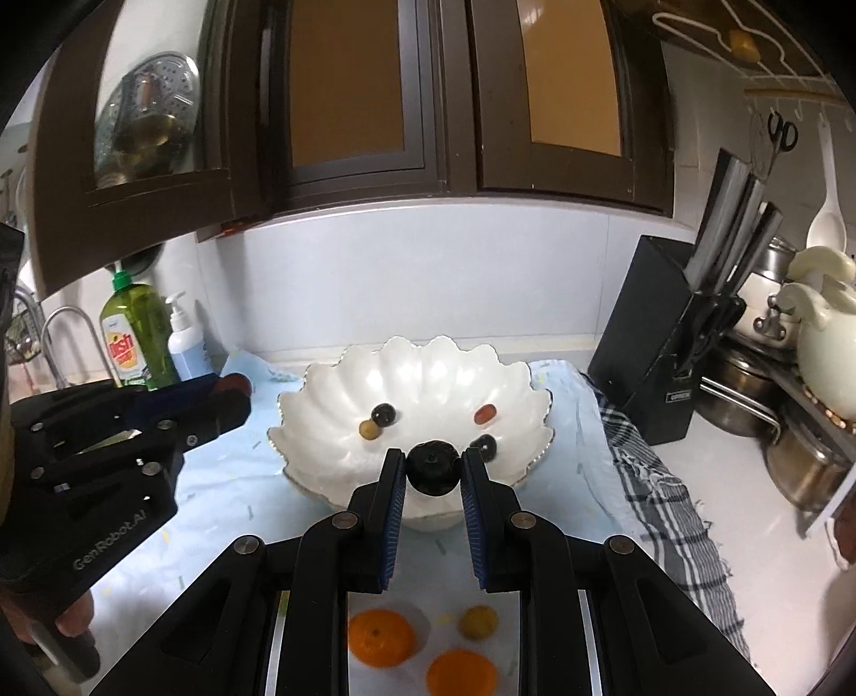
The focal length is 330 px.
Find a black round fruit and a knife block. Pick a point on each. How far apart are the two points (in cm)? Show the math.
Black round fruit: pixel (433, 467), depth ≈ 11.5 cm
Knife block: pixel (663, 342), depth ≈ 27.1 cm
Offset in the image plane ≈ 23.8 cm
Depth offset = 27.1 - 11.5 = 15.6 cm
Distance = sqrt(offset in the image plane^2 + depth offset^2) = sqrt(23.8^2 + 15.6^2) = 28.5 cm
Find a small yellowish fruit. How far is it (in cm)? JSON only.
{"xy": [478, 621], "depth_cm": 17.3}
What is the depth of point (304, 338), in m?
0.450
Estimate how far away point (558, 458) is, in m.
0.324
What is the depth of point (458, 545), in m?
0.244
